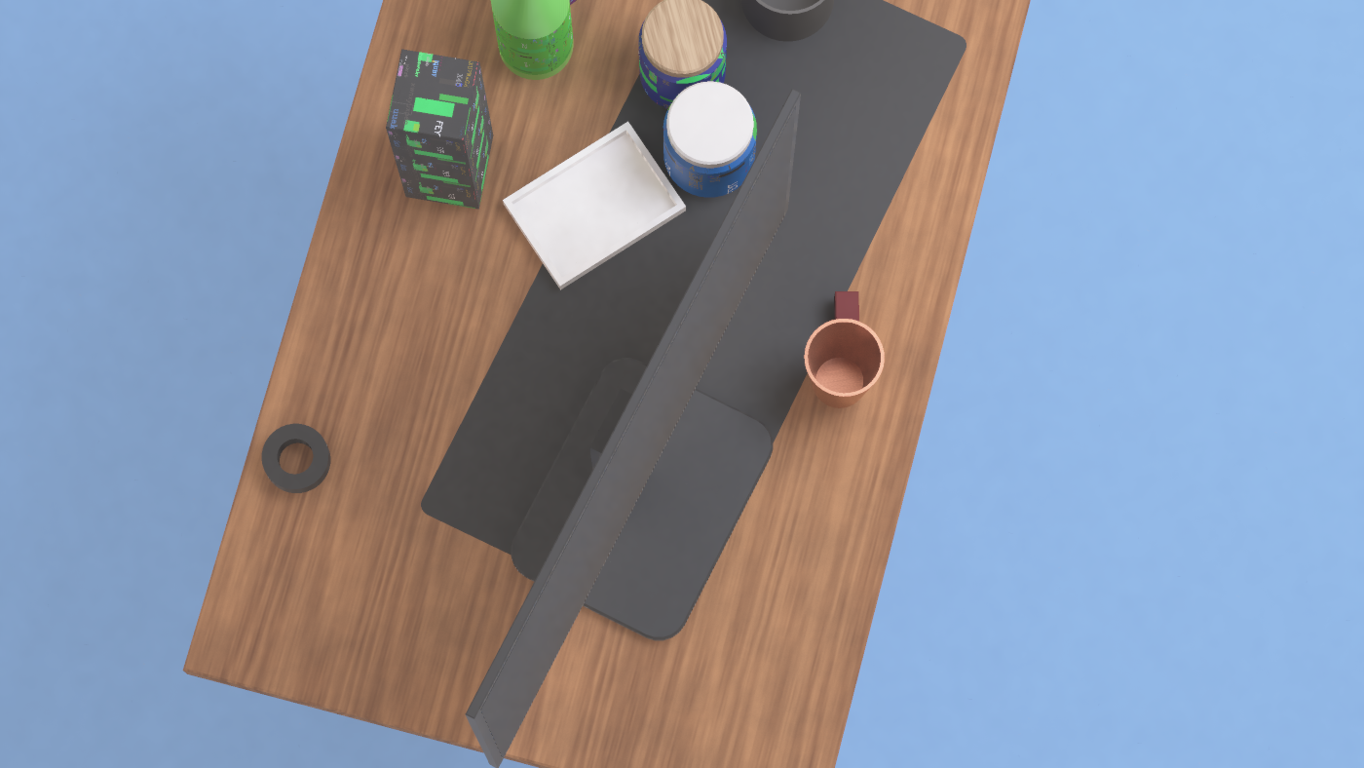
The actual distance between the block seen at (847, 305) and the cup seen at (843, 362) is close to 0.05 meters.
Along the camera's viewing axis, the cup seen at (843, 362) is 3.07 meters out.
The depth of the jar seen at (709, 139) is 3.01 meters.
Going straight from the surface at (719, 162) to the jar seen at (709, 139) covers 0.02 meters.
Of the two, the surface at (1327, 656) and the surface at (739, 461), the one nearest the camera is the surface at (739, 461).
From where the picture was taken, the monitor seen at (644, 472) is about 2.90 meters away.
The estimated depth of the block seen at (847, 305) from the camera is 3.05 meters.
